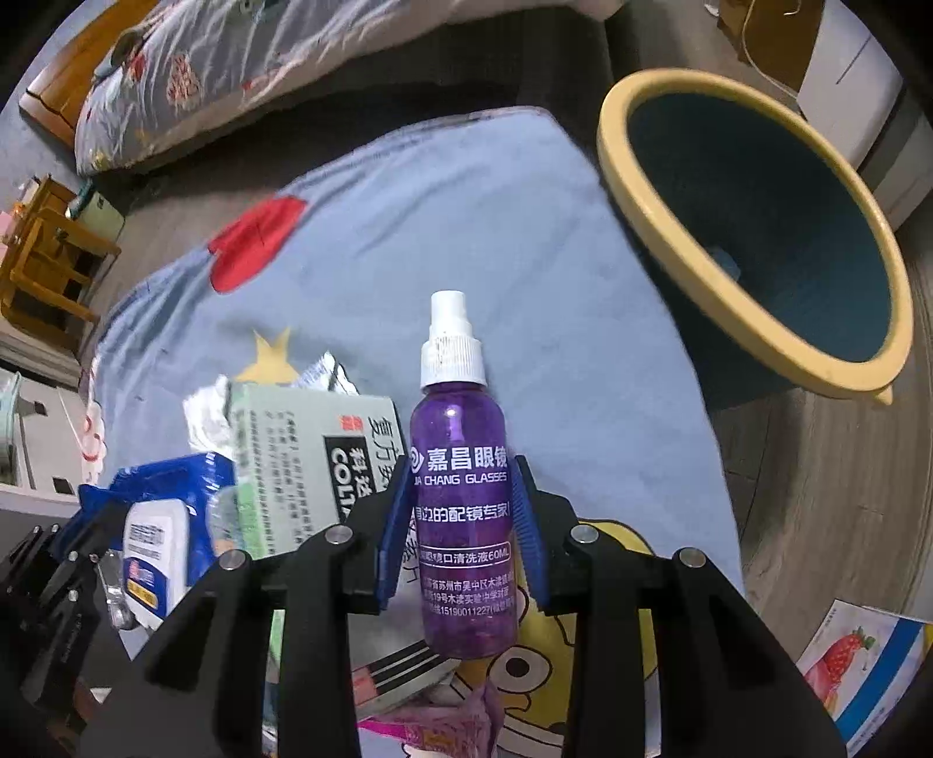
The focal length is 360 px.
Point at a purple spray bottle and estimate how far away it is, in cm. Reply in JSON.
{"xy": [458, 424], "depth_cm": 11.2}
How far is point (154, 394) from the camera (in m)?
0.210
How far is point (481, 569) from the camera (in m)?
0.098
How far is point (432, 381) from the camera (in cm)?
12.0
